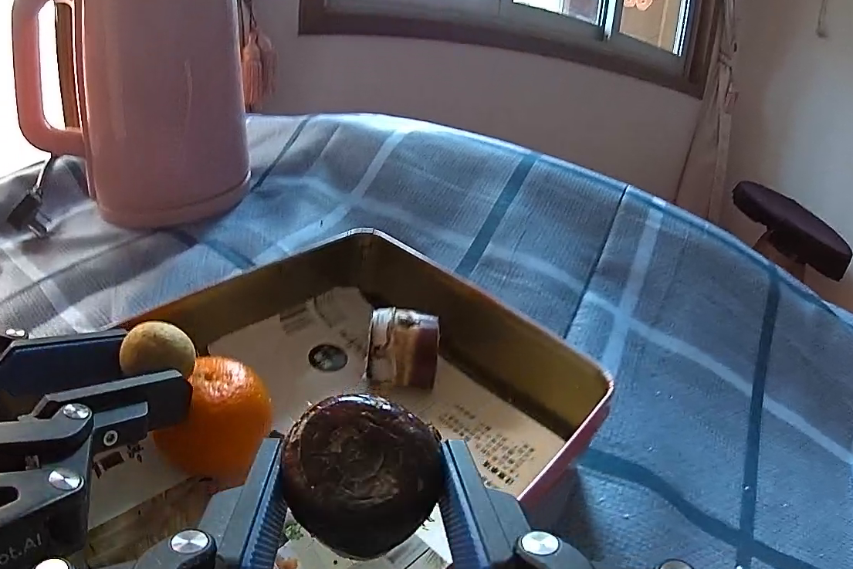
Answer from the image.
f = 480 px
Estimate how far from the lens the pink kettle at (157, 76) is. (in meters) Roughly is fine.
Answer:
~0.28 meters
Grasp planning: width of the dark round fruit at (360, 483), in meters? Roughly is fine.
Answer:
~0.04 meters
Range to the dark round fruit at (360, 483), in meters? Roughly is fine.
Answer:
~0.10 meters
